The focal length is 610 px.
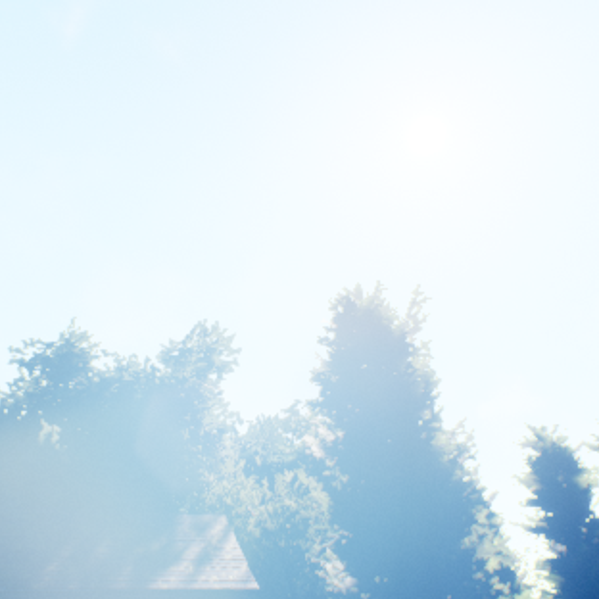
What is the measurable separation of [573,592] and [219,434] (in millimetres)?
21261

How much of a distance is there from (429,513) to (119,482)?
22.1 meters

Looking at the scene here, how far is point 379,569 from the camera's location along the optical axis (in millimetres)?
16816

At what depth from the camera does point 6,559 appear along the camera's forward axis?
23.0m

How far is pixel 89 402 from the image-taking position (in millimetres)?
41598

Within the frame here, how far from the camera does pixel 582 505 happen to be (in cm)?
3325

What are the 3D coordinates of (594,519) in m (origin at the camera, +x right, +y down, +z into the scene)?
(15.23, 11.91, 32.43)

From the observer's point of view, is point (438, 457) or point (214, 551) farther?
point (214, 551)

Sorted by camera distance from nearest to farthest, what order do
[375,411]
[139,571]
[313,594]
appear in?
[375,411]
[139,571]
[313,594]

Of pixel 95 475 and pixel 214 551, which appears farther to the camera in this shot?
pixel 95 475

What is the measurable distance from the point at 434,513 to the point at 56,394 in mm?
36367

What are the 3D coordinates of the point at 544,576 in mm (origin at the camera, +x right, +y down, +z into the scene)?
(12913, 15182, 32449)

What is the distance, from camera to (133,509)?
32.3 metres

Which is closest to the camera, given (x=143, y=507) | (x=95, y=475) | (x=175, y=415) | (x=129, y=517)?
(x=129, y=517)

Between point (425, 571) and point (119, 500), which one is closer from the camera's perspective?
point (425, 571)

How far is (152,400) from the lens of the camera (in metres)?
40.2

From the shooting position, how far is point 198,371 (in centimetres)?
4239

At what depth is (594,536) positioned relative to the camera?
32188 mm

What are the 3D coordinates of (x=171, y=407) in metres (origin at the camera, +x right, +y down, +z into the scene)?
(-8.77, 7.78, 40.25)

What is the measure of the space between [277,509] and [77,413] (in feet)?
55.8

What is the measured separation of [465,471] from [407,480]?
1.79 meters

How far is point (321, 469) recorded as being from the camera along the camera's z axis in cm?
6118

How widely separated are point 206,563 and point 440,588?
13230mm
